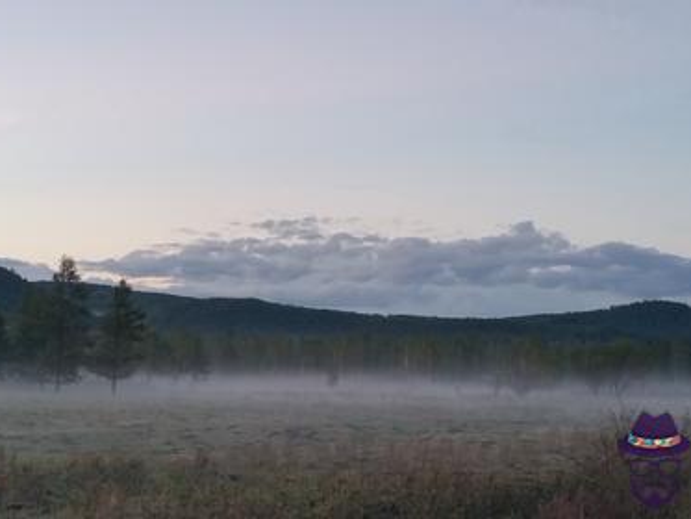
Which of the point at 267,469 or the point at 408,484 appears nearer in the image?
the point at 408,484

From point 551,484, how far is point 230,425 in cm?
2238

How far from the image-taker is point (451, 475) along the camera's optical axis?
68.8 feet

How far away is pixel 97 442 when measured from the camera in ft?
106

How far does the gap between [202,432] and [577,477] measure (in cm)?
1855

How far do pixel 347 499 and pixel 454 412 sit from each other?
42951 mm

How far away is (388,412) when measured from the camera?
5796 centimetres

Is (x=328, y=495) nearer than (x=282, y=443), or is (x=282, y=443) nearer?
(x=328, y=495)

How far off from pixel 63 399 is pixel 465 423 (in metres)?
28.8

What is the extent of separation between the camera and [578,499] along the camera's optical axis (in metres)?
19.5

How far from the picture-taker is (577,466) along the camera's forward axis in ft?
74.1

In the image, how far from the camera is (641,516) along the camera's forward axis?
61.7 ft

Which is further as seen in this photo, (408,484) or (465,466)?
(465,466)

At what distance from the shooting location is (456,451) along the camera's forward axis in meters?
27.3

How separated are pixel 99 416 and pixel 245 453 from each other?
2224 centimetres

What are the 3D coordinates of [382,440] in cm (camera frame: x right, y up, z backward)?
(112, -545, -3408)

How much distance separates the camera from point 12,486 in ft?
65.9

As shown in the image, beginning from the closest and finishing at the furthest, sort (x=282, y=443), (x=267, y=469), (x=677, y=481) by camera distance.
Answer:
1. (x=677, y=481)
2. (x=267, y=469)
3. (x=282, y=443)

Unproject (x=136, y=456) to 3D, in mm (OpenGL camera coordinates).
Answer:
(-4701, -4432, -25294)

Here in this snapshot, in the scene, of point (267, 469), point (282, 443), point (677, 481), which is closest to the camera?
point (677, 481)

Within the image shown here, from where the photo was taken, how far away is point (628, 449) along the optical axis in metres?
14.7

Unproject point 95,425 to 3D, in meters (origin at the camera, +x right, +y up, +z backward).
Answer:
(-9.02, -5.98, -40.62)

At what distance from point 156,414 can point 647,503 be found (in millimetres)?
36154
